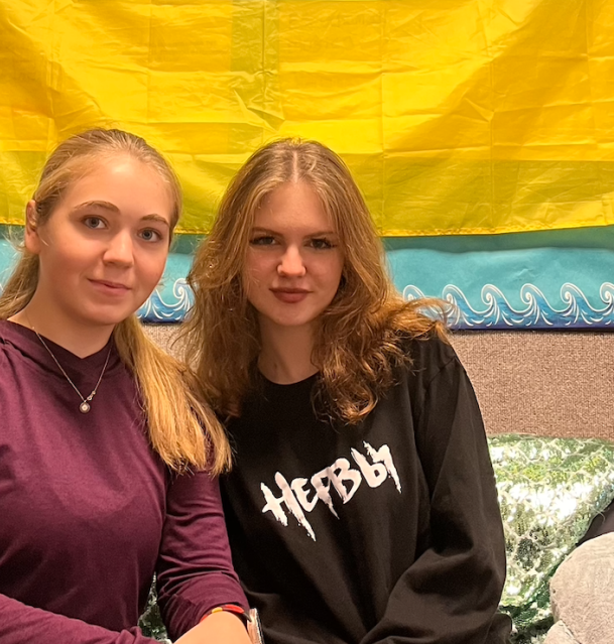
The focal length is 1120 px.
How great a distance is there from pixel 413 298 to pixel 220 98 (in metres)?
0.53

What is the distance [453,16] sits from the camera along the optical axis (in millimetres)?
2128

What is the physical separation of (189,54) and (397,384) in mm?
922

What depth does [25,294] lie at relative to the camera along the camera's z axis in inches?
55.8

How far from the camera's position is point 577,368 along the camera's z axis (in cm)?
215

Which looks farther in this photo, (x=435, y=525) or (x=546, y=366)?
(x=546, y=366)

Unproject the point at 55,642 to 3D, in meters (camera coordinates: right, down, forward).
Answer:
(-0.25, 0.31, 1.12)

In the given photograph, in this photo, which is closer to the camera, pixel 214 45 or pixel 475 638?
pixel 475 638

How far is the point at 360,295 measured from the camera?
150cm

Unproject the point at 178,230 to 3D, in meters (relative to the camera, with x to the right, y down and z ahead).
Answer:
(-0.24, -0.17, 2.07)

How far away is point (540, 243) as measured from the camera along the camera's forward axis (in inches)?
84.1

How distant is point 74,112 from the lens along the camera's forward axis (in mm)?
2075

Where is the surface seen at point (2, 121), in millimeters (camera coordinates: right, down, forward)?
(-576, -379, 2071)

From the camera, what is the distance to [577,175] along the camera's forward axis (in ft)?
6.98

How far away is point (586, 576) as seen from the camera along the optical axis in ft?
5.55

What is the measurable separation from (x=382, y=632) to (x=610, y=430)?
3.10 ft

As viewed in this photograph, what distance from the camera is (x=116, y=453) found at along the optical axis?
1295mm

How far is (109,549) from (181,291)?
0.91m

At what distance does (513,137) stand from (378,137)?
256mm

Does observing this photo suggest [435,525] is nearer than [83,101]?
Yes

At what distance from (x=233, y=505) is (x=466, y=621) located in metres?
0.32
